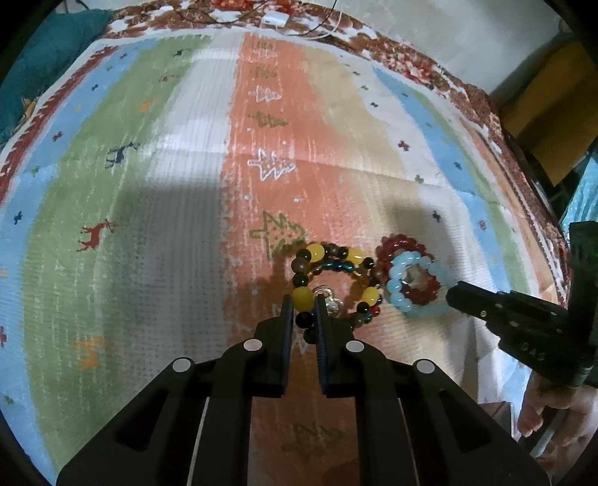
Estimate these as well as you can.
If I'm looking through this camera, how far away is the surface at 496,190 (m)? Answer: 0.405 m
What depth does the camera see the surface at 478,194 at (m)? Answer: 0.327 m
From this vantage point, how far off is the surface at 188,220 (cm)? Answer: 14.7 cm
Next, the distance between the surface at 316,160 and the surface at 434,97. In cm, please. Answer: 64.9 cm
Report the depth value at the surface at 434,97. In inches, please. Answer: 20.9 in
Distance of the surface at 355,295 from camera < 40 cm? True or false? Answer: True
